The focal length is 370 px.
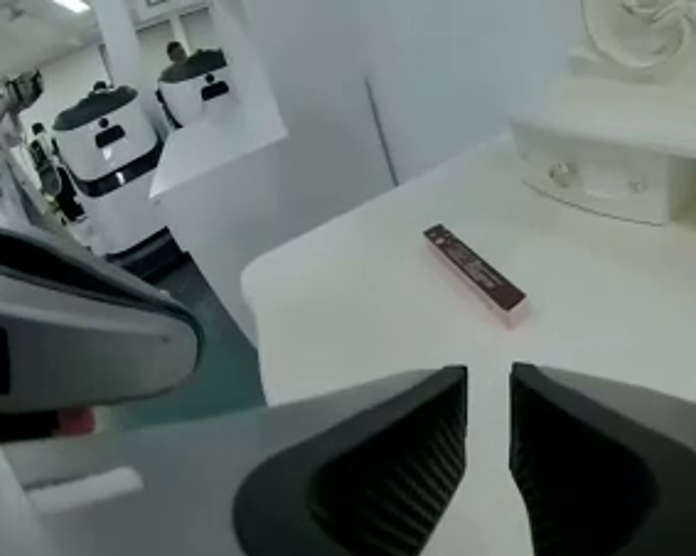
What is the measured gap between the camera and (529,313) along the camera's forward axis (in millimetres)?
233

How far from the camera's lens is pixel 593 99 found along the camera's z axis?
0.260 m

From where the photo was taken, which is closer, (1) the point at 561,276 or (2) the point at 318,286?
(1) the point at 561,276

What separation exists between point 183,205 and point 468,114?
2.332 feet

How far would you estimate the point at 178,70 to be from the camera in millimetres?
2052

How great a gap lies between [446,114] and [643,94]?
0.462m

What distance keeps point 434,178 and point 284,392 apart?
0.302 metres

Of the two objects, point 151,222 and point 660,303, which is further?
point 151,222

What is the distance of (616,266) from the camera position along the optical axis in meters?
0.226

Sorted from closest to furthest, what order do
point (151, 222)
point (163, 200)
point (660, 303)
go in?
point (660, 303)
point (163, 200)
point (151, 222)

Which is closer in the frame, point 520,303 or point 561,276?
point 520,303

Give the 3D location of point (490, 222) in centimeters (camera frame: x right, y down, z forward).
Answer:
(13.1, -4.9, 32.9)

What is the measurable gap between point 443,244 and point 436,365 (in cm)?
10.4

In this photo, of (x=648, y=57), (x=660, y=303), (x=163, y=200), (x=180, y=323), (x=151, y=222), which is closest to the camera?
(x=180, y=323)

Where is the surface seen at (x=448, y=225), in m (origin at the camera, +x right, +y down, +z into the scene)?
(0.096, -0.050, 0.351)

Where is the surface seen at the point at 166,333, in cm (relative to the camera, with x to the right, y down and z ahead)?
(-5.9, 1.9, 12.7)

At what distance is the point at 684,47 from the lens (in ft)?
0.615

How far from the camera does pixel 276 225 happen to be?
103.3 centimetres

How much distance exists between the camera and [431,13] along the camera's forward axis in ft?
1.754

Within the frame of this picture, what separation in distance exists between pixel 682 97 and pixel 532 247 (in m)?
0.193

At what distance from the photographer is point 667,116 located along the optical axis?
18.6 centimetres

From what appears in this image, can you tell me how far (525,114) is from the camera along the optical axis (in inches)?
11.33

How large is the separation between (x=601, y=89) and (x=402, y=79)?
0.554 meters
